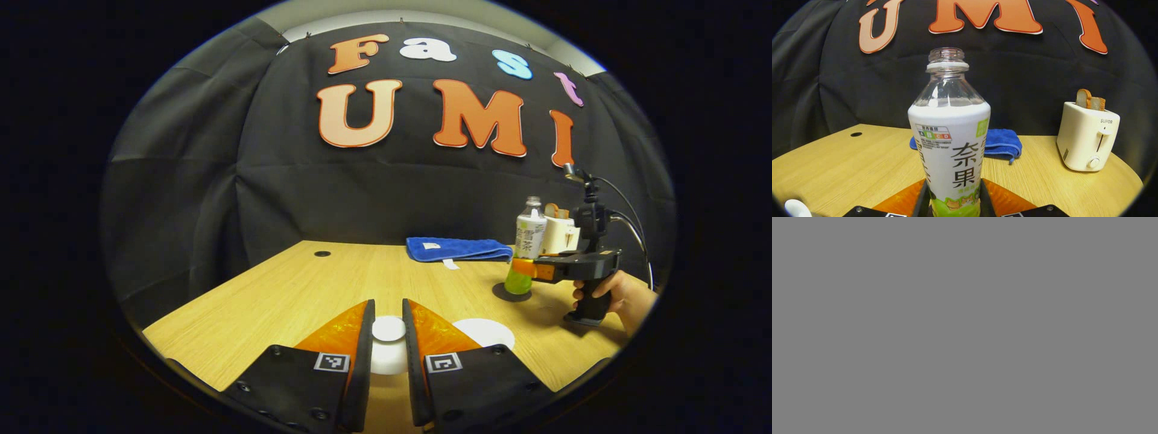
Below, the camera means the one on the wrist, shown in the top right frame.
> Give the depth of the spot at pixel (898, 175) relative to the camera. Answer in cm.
About 24.0 cm.
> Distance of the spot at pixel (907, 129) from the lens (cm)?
About 51.6 cm.
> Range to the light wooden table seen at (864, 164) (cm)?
About 25.5 cm.
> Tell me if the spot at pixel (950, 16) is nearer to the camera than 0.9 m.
Yes.
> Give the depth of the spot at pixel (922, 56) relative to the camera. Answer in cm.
About 42.7 cm.
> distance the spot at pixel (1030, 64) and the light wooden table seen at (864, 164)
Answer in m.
About 0.547 m.
